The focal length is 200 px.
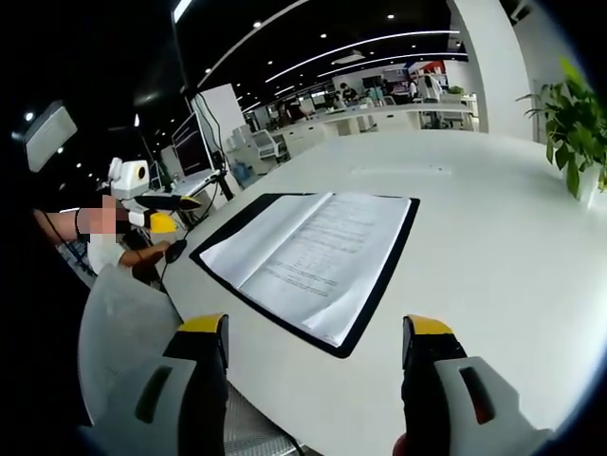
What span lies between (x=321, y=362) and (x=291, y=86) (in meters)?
6.143

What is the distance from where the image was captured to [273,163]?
3416 mm

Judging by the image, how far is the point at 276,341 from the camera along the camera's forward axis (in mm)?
211

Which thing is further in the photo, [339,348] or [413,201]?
[413,201]

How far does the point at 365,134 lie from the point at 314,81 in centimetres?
527.3

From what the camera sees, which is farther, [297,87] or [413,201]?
[297,87]

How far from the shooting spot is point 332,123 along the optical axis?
8.787 feet

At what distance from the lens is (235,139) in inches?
142.36

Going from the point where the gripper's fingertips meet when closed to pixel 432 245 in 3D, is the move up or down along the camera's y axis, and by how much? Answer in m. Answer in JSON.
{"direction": "up", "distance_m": 0.042}

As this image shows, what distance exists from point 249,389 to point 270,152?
352.0 cm

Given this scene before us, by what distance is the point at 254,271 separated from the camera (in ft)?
1.046

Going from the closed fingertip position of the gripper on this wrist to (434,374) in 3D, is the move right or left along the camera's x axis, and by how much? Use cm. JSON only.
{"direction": "right", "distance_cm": 3.3}

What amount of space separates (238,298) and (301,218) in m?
0.205

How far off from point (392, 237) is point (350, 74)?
6.152 meters

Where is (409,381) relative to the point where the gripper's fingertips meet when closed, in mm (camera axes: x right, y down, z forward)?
(31, -8, -75)

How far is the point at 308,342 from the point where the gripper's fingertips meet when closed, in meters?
0.096

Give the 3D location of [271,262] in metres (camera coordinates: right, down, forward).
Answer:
(-0.066, 0.050, 0.322)

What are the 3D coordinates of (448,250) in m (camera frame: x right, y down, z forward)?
(0.191, 0.026, 0.234)

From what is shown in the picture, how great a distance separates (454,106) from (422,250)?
279.4 centimetres

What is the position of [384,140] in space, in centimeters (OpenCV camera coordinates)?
(32.9, -41.6, 80.0)

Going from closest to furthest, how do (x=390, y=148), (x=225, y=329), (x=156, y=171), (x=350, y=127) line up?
1. (x=225, y=329)
2. (x=390, y=148)
3. (x=156, y=171)
4. (x=350, y=127)

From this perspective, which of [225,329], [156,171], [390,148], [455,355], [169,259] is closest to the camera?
[455,355]

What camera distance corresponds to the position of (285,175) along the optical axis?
0.753m

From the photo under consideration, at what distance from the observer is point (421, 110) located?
1750mm

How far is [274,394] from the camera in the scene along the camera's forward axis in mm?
154

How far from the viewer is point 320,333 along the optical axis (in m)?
0.198
